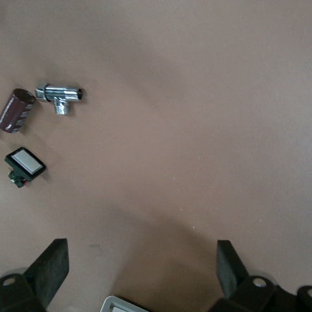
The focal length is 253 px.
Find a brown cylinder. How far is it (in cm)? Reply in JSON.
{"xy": [15, 110], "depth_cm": 34.1}
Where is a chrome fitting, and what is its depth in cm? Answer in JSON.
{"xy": [59, 97], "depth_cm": 32.4}
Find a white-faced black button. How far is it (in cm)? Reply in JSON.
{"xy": [25, 164], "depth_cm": 37.1}
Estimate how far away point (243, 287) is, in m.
0.103
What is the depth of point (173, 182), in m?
0.356
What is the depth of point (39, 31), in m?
0.315
